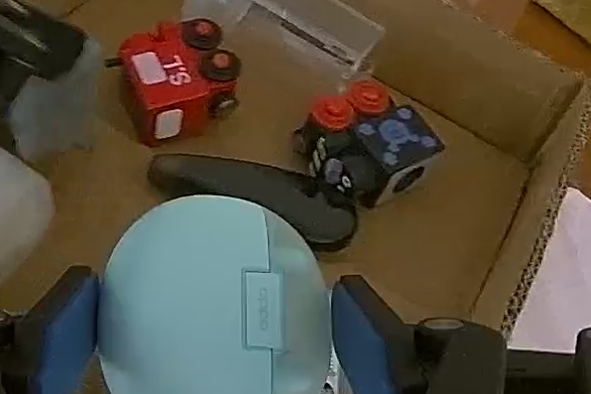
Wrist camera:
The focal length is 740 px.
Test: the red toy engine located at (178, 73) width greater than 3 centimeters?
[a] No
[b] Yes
b
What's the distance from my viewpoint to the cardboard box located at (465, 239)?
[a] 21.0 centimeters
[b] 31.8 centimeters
b
